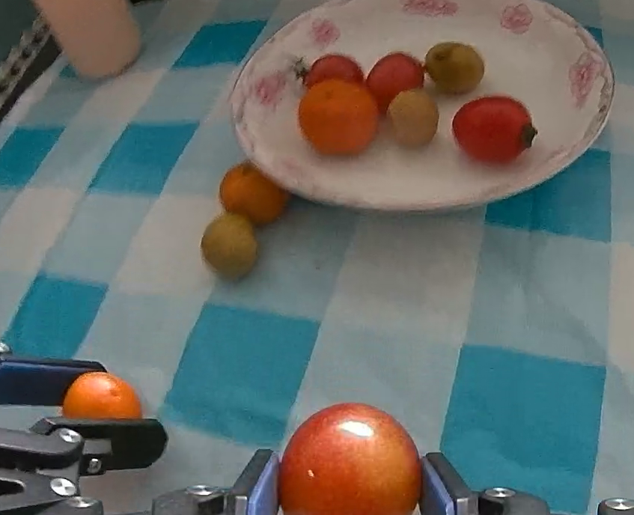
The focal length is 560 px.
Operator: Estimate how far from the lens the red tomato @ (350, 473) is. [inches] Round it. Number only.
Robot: 5
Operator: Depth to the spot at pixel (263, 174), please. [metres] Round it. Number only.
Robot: 0.25
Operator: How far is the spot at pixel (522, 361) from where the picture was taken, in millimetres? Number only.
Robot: 192
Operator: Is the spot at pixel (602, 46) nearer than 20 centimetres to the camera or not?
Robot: no
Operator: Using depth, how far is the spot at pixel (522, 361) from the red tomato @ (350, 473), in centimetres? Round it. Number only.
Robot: 10
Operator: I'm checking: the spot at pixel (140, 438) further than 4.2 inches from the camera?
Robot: yes
